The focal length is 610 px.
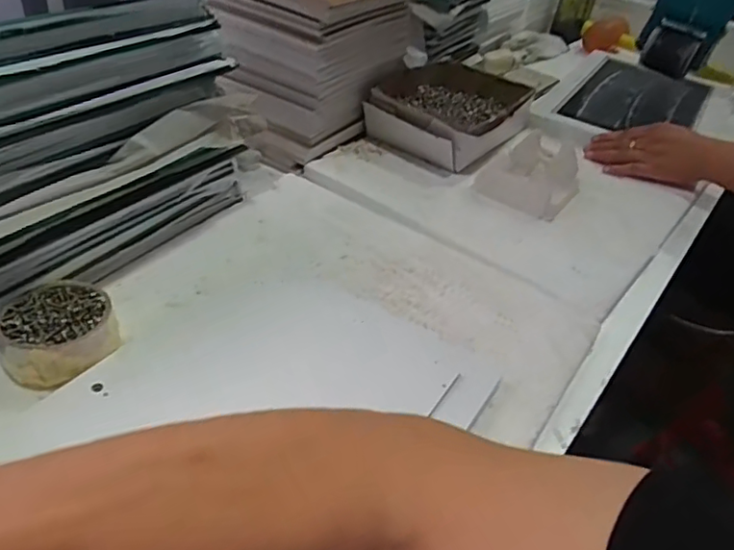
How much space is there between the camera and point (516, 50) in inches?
51.43

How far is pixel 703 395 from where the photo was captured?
52.13 inches

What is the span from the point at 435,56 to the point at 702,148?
43.3 centimetres

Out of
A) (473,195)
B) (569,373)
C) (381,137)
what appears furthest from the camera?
(381,137)

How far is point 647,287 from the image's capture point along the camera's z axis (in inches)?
27.72

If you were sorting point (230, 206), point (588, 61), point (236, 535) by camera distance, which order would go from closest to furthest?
point (236, 535) → point (230, 206) → point (588, 61)

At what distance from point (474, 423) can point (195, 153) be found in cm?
36.0

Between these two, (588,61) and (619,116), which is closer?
(619,116)

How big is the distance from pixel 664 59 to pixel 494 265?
70.2 cm

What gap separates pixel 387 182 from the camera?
2.579 ft

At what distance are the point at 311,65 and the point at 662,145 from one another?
0.53 metres

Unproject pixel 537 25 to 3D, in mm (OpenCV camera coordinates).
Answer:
(403, -592, 1465)

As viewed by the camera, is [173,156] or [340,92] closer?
[173,156]

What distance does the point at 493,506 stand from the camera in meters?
0.20

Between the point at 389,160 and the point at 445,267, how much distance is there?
24.3 cm

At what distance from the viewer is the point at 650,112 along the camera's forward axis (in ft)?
3.55

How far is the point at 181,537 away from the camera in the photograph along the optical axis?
199 mm

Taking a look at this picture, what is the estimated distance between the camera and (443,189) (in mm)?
785

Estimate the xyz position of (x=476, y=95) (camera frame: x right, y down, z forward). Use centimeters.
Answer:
(17.7, -29.1, 99.7)

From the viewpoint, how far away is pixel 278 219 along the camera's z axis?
0.68 meters

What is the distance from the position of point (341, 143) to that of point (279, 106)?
108 millimetres

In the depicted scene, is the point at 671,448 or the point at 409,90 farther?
the point at 671,448

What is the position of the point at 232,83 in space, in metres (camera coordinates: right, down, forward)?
(-0.174, -0.247, 0.780)
